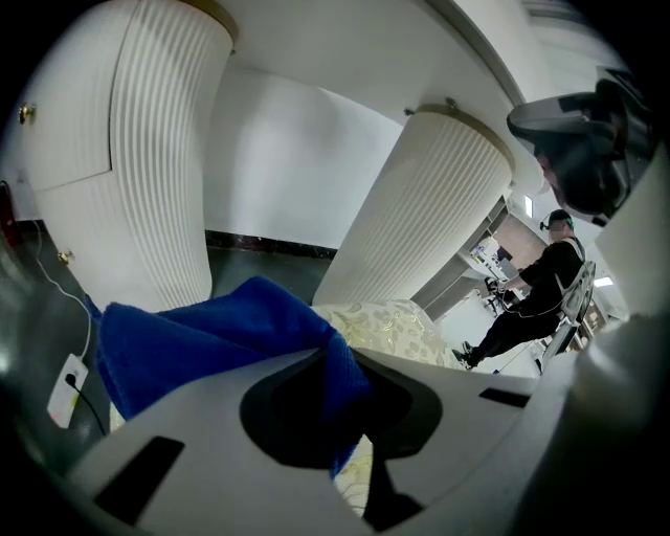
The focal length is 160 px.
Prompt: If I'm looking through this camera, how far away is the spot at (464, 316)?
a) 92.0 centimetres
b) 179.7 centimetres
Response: b

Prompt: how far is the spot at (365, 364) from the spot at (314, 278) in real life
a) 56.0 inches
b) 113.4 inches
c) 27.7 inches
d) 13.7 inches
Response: c

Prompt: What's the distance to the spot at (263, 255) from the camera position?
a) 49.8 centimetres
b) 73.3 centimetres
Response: b

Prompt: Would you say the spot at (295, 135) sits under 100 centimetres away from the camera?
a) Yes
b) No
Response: a

